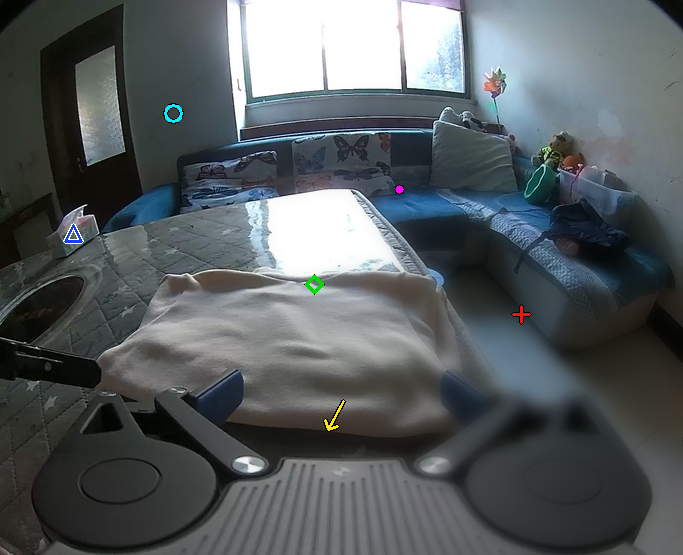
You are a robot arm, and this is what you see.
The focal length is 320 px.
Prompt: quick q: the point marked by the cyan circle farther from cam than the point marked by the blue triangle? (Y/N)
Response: Y

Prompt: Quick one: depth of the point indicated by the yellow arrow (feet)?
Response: 0.6

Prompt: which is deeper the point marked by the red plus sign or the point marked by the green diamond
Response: point marked by the red plus sign

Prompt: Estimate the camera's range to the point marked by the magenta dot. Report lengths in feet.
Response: 6.1

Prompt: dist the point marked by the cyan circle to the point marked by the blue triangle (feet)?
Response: 5.3

